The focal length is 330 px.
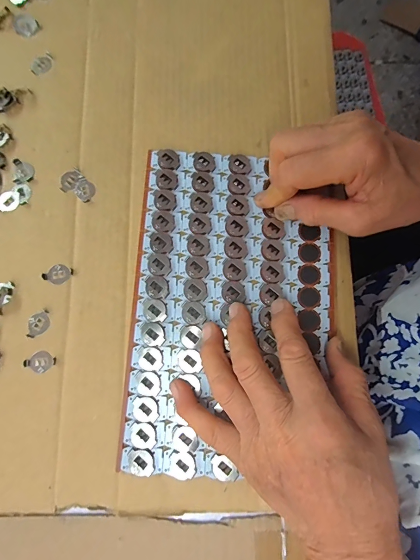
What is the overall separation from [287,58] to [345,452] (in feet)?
1.055

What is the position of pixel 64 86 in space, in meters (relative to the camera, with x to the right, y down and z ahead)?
(-0.129, -0.171, 0.291)

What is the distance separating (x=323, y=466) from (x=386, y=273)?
0.910ft

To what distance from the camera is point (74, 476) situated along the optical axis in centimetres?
23.9

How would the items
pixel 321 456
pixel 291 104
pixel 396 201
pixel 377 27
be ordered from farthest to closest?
pixel 377 27
pixel 291 104
pixel 396 201
pixel 321 456

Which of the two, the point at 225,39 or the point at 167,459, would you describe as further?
the point at 225,39

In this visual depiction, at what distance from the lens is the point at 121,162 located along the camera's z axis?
0.280m

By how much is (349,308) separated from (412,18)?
163.4 centimetres

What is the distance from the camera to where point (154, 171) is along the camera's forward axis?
0.274 m

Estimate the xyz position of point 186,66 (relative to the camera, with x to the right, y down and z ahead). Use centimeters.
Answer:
(-2.2, -19.4, 29.8)

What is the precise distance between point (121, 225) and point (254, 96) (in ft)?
0.542

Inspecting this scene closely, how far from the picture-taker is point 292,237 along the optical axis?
26.9cm

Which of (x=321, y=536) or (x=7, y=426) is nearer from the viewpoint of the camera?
(x=321, y=536)

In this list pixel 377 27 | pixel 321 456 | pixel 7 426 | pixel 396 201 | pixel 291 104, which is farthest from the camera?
pixel 377 27

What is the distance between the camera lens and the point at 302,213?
0.249m

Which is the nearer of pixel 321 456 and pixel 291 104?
pixel 321 456

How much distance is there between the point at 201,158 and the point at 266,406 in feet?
0.648

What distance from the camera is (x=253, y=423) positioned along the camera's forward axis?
0.206 meters

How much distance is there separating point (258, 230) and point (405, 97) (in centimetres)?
132.9

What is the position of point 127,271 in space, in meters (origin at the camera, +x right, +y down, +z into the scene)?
(-0.066, -0.007, 0.265)

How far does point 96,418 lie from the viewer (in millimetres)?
246

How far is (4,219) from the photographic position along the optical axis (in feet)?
0.889

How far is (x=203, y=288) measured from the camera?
0.846 ft
